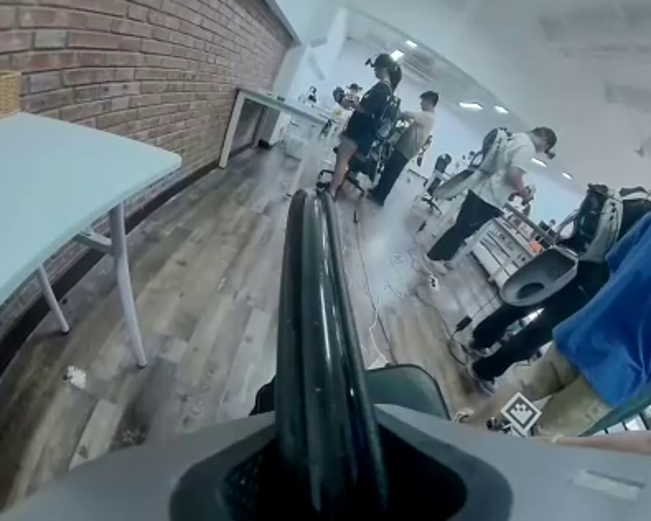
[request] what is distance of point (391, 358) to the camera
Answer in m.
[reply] 1.26
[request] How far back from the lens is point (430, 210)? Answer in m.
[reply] 4.69
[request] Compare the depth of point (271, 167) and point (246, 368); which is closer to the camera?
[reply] point (246, 368)
